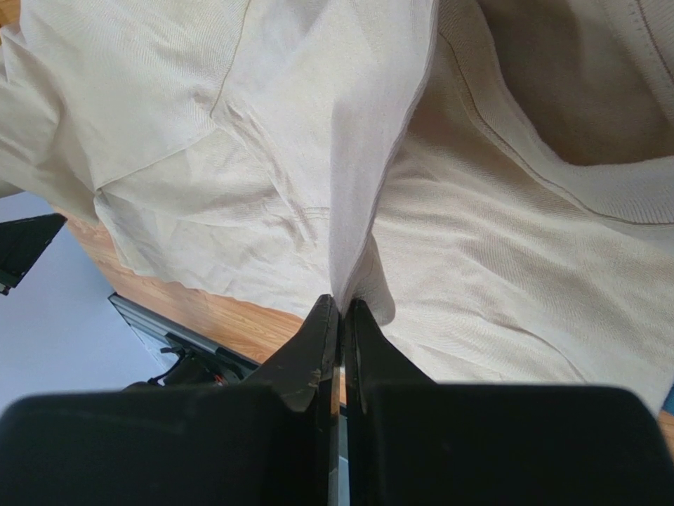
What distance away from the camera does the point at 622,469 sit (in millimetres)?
30

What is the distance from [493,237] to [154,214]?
0.374 metres

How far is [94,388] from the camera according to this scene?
92.3 centimetres

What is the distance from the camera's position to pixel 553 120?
153 millimetres

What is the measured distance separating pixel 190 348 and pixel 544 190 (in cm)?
64.2

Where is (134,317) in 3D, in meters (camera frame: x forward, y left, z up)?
(0.878, 0.390, -0.124)

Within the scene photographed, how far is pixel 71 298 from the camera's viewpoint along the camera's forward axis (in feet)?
2.821

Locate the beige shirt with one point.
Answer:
[366, 211]

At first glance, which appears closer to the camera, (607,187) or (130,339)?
(607,187)

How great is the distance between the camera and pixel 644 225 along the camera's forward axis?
0.120 metres

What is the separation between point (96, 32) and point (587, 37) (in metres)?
0.327

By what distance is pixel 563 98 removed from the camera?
0.147m

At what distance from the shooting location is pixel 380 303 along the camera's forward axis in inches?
5.95

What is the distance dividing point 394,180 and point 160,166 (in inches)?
9.85

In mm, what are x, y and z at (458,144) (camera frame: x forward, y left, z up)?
(200, -54, 48)

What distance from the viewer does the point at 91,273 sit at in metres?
0.879

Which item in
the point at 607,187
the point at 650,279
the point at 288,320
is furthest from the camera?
the point at 288,320

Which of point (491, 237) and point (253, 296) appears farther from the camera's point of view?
point (253, 296)
